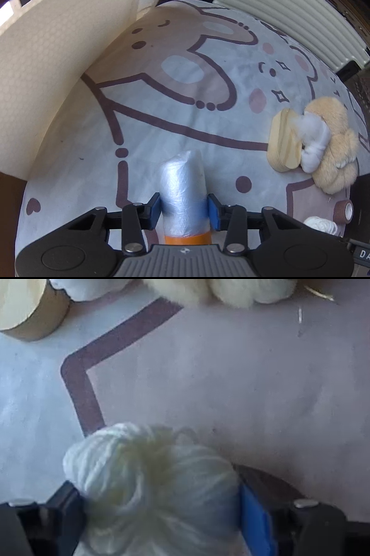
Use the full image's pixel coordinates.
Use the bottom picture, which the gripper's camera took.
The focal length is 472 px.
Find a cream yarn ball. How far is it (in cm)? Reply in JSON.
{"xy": [151, 474], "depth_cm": 12.7}
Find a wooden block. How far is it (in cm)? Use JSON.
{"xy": [18, 290], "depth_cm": 20.9}
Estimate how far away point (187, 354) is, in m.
0.20
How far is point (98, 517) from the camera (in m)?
0.12
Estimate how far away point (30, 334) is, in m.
0.22
